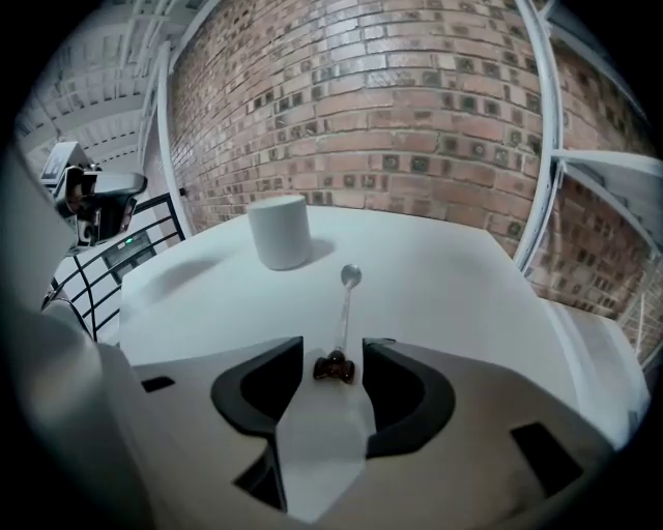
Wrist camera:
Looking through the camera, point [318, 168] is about 0.49m away.
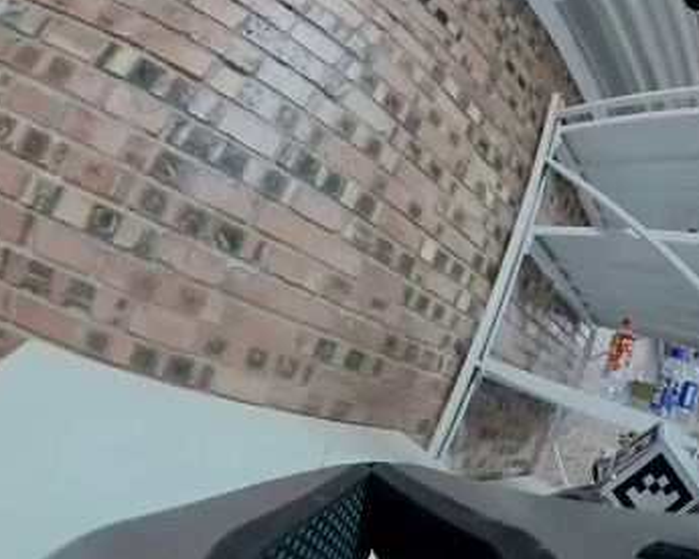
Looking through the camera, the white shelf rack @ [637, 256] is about 0.64m away.
